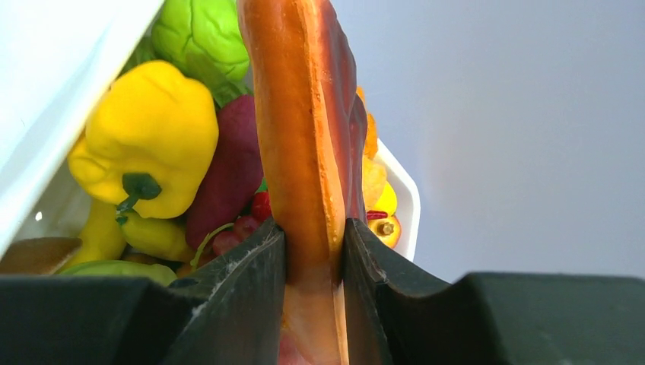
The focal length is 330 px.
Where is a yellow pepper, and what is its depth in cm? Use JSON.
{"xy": [140, 156], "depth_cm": 16.6}
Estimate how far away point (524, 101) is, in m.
0.388
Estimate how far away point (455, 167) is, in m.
0.456
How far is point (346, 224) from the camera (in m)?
0.126
